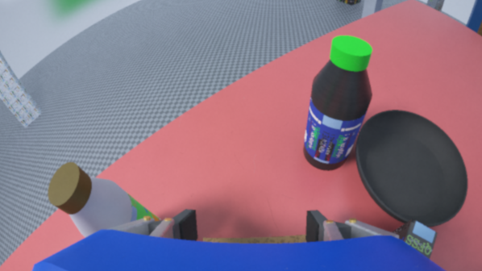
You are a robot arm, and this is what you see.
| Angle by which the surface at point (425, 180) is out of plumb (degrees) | 90° |
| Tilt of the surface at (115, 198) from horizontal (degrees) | 67° |
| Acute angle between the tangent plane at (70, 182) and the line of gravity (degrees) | 90° |
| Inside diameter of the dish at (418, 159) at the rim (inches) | 5.5 inches |
